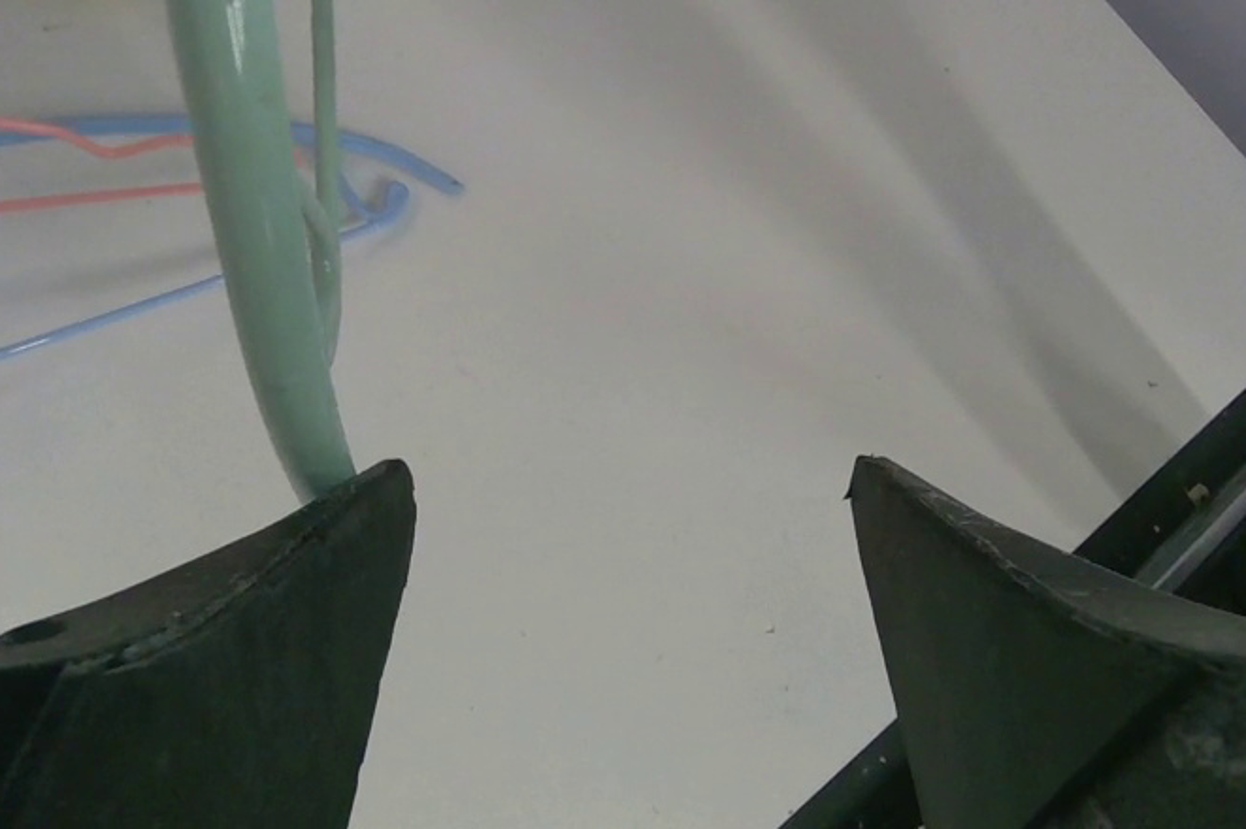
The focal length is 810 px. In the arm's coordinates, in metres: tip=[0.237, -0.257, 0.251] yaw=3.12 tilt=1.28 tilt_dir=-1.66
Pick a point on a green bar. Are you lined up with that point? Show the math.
Green bar: pixel (257, 136)
Where the gripper would land if lowered straight down: (515, 616)
Error right in the image ≈ -0.060 m
Error up in the image ≈ 0.026 m
Image right, in the arm's axes = (cos(yaw), sin(yaw)) = (cos(3.12), sin(3.12)) = (-1.000, 0.022)
Image up, in the arm's axes = (-sin(yaw), cos(yaw)) = (-0.022, -1.000)
Move = error right * image right + error up * image up = -0.060 * (-1.000, 0.022) + 0.026 * (-0.022, -1.000) = (0.059, -0.027) m
Goal = tip + move = (0.237, -0.257) + (0.059, -0.027) = (0.296, -0.284) m
Distance to move = sqrt(0.059^2 + (-0.027)^2) = 0.065 m
Lined up (within 0.02 m)? 0.065 >= 0.02, so no
